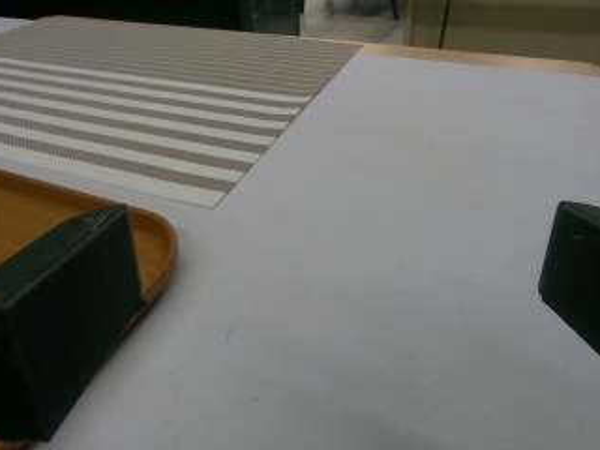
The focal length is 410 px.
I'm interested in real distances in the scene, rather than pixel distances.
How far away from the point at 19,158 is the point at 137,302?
25.4 cm

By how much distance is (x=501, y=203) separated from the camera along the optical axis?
215 mm

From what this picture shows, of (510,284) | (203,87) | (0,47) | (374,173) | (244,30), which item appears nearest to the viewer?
(510,284)

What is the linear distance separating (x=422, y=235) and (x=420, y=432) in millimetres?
96

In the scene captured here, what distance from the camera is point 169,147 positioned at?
0.917 feet

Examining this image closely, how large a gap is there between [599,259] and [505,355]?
0.276ft

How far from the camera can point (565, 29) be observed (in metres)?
1.23

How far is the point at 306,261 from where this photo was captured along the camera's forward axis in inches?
7.46

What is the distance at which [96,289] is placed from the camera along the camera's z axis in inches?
2.94

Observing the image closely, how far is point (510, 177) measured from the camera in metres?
0.23

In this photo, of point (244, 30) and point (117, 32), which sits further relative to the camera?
point (244, 30)

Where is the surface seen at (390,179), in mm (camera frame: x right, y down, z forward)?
(54, -27, 238)

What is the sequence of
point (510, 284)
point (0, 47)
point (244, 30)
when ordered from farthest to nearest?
point (244, 30) > point (0, 47) > point (510, 284)

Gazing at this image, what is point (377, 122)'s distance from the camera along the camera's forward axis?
11.51 inches

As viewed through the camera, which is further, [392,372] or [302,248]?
[302,248]

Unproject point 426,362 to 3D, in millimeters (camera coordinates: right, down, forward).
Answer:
(46, 50, 146)

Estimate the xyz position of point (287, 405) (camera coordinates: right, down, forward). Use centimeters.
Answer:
(-0.4, 6.1, 13.7)

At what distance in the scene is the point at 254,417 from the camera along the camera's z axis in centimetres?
13.5

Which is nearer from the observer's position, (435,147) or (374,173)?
(374,173)

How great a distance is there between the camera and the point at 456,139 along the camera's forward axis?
0.880 ft

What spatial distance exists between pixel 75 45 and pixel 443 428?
1.757ft

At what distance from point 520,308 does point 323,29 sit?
3.14 m

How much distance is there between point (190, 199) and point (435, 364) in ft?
0.51
